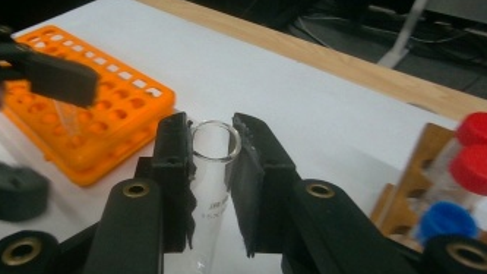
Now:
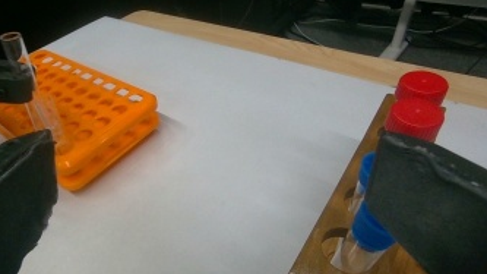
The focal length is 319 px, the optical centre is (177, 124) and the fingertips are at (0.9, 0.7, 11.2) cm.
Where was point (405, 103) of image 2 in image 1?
[476, 150]
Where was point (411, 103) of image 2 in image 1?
[481, 150]
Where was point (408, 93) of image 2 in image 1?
[475, 137]
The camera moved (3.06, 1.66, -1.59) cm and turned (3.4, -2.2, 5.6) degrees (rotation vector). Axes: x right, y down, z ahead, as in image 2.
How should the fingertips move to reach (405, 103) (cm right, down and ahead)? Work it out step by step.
In image 1: (476, 150)
Lens distortion: small
With the camera's turn undone = (476, 150) rotated by (-3.4, 2.2, -5.6) degrees = (503, 139)
Disparity in x = 503 − 405 = 98 px
Pixels from centre = 503 − 177 = 326 px
Depth = (focal length × move right − pixels from centre × move ahead) ÷ disparity = (319 × 3.06 − 326 × (-1.59)) ÷ 98 = (976.14 − (-518.34)) ÷ 98 = 1494.48 ÷ 98 = 15.2 cm
Right of the camera = (x − centre x) × depth ÷ focal length = (405 − 177) × 15.2 ÷ 319 = 10.9 cm
Down from the camera = (y − centre y) × depth ÷ focal length = (103 − 124) × 15.2 ÷ 319 = -1.0 cm
From the fingertips = (right, down, depth) − fingertips = (10.9, -1.0, 15.2) − (0.9, 0.7, 11.2) = (10.0, -1.7, 4.0) cm
Between the fingers? no
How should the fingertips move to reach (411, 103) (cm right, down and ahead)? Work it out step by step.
In image 1: (481, 150)
Lens distortion: small
With the camera's turn undone = (481, 150) rotated by (-3.4, 2.2, -5.6) degrees = (509, 139)
Disparity in x = 509 − 411 = 98 px
Pixels from centre = 509 − 177 = 332 px
Depth = (focal length × move right − pixels from centre × move ahead) ÷ disparity = (319 × 3.06 − 332 × (-1.59)) ÷ 98 = (976.14 − (-527.88)) ÷ 98 = 1504.02 ÷ 98 = 15.3 cm
Right of the camera = (x − centre x) × depth ÷ focal length = (411 − 177) × 15.3 ÷ 319 = 11.2 cm
Down from the camera = (y − centre y) × depth ÷ focal length = (103 − 124) × 15.3 ÷ 319 = -1.0 cm
From the fingertips = (right, down, depth) − fingertips = (11.2, -1.0, 15.3) − (0.9, 0.7, 11.2) = (10.3, -1.7, 4.1) cm
Between the fingers? no
